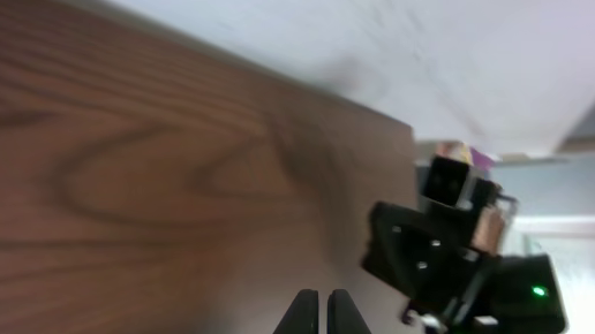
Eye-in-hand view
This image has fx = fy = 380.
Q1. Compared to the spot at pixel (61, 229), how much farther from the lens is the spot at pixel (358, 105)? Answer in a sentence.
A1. The front-to-back separation from the spot at pixel (61, 229) back to the spot at pixel (358, 105) is 39.0cm.

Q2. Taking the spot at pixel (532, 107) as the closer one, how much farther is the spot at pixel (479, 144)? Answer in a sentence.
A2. The depth gap between the spot at pixel (532, 107) and the farther spot at pixel (479, 144) is 52.4cm.

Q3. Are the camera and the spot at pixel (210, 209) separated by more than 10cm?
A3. Yes

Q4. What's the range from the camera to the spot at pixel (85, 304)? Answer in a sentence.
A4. From the viewpoint of this photo, the spot at pixel (85, 304) is 22.3cm away.

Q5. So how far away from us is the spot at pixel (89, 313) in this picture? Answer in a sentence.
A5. The range from the camera to the spot at pixel (89, 313) is 22.4cm.

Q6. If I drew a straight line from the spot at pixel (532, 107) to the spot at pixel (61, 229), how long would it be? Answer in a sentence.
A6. In the real scene, the spot at pixel (532, 107) and the spot at pixel (61, 229) are separated by 80.1cm, point to point.

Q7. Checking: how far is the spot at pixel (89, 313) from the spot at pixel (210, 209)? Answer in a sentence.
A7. distance from the spot at pixel (89, 313) to the spot at pixel (210, 209) is roughly 11.4cm

